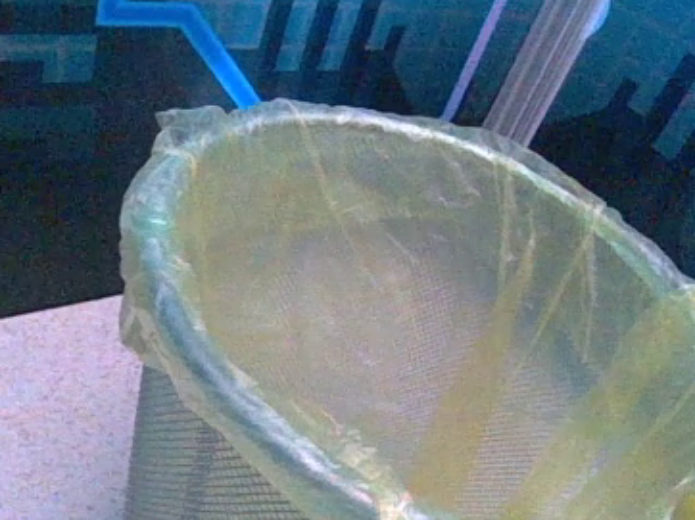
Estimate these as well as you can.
For the spot at pixel <688, 444> versus the spot at pixel <423, 396>, the deeper object is the spot at pixel <423, 396>.
From where the picture was taken, the spot at pixel <315, 323> is about 47 cm away.
Of the spot at pixel <344, 14> and the spot at pixel <152, 515>, the shallower in depth is the spot at pixel <152, 515>.
